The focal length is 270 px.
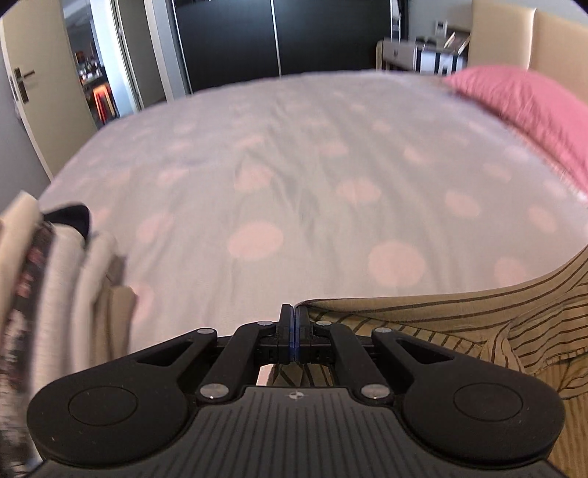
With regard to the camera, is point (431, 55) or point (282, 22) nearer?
point (431, 55)

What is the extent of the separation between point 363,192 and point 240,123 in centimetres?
39.0

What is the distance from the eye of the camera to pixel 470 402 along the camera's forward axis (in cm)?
4.6

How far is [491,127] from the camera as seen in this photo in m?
0.58

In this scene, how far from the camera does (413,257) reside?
0.29 meters

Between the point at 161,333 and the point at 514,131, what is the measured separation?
3.168 feet

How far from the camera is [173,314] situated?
0.857ft

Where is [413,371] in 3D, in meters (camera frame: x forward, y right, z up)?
(0.062, 0.031, -0.035)

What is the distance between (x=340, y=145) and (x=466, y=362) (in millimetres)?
483

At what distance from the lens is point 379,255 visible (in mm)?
300

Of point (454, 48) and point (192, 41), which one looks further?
point (192, 41)

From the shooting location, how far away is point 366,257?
29.9 centimetres

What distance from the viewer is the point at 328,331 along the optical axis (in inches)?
3.78

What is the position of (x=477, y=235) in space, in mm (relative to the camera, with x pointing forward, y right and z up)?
(309, 242, 8)

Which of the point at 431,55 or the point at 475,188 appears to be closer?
the point at 475,188

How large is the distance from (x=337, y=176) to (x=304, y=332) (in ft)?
1.14

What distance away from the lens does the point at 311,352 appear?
9.3 cm

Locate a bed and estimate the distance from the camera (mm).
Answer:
[294, 166], 445 mm
